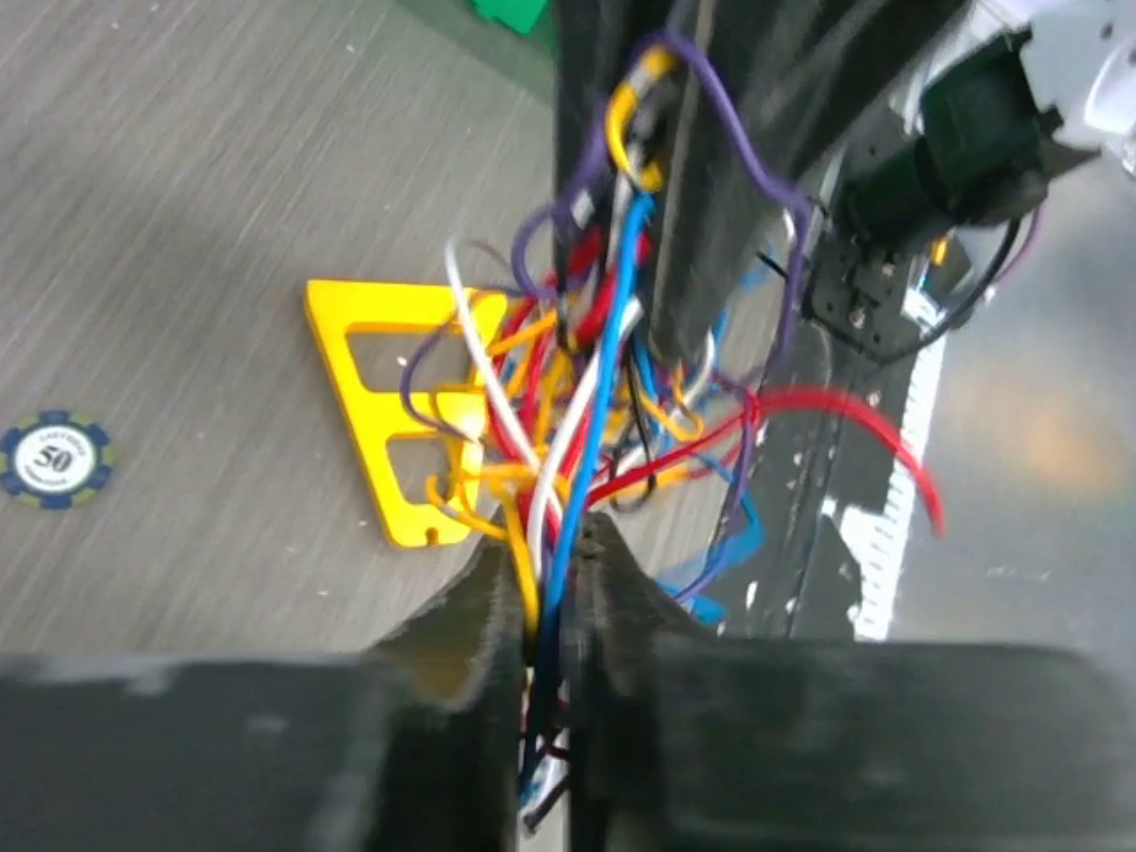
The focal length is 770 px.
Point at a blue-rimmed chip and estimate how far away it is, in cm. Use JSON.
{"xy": [54, 451], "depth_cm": 30.4}
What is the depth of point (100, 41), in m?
0.351
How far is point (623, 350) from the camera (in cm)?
11.9
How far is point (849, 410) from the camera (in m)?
0.482
